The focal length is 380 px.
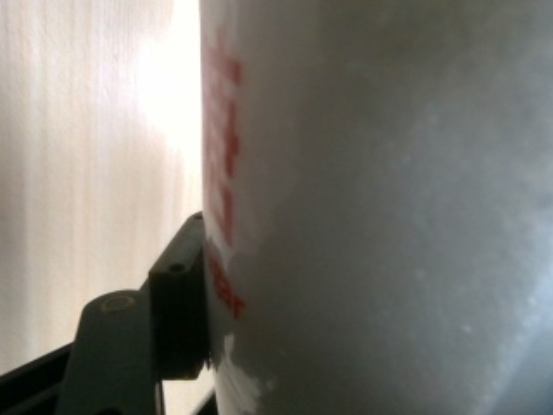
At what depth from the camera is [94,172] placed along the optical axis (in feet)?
0.603

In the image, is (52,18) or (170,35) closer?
(52,18)

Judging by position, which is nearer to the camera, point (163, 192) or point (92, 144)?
point (92, 144)

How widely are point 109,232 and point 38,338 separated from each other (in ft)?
0.191

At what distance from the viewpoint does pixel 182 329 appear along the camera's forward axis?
0.083 meters

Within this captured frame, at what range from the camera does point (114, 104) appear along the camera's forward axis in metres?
0.185

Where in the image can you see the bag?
(443, 208)

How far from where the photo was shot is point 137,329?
0.071m

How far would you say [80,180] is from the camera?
0.178m

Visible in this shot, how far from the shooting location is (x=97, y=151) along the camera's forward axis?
0.183 meters

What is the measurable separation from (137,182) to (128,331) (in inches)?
6.23

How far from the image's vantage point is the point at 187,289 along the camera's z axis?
8.2cm

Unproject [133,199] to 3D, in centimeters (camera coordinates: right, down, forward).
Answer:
(-8.1, -0.4, 21.7)

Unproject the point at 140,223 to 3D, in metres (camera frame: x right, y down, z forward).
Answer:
(-0.081, 0.010, 0.227)

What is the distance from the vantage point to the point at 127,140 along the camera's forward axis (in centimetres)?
19.9

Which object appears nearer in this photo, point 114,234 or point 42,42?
point 42,42

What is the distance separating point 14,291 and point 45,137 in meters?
0.065
